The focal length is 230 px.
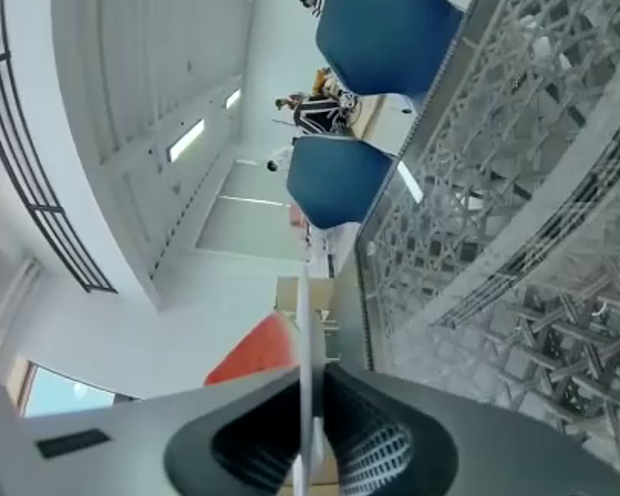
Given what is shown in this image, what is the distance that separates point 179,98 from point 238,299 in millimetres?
3160

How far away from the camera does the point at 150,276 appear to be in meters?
3.204

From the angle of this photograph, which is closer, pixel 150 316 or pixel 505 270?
pixel 505 270

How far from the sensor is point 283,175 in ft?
19.405

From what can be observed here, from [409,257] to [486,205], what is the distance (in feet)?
0.487

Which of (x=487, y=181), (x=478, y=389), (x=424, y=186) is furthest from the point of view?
(x=424, y=186)

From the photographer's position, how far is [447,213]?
0.254 metres

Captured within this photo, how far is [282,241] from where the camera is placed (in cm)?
443.6

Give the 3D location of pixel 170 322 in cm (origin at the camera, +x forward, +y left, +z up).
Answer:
(293.0, 198.6, -103.4)

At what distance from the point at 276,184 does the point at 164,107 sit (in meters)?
3.232

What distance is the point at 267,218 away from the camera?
477.3cm

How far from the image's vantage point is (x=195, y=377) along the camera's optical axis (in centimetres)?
258.0

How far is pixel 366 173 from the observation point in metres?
0.843

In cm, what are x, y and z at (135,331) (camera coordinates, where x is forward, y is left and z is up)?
(269.8, 244.7, -113.5)

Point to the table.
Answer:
(570, 256)

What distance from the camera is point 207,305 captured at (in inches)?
127.33

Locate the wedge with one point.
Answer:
(254, 354)

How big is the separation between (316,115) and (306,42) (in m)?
4.140

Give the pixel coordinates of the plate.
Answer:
(308, 363)

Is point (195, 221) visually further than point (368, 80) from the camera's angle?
Yes
